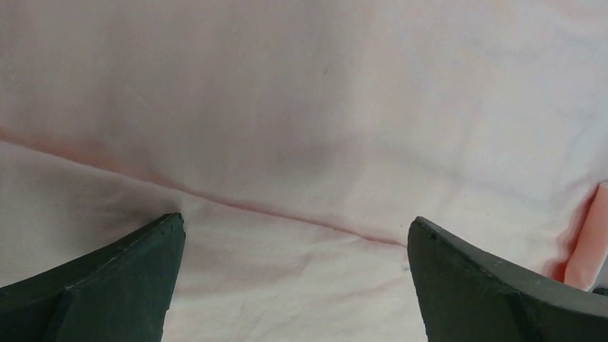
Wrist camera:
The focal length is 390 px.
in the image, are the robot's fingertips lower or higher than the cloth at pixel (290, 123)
lower

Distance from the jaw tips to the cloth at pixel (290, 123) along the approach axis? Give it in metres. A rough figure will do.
0.04 metres

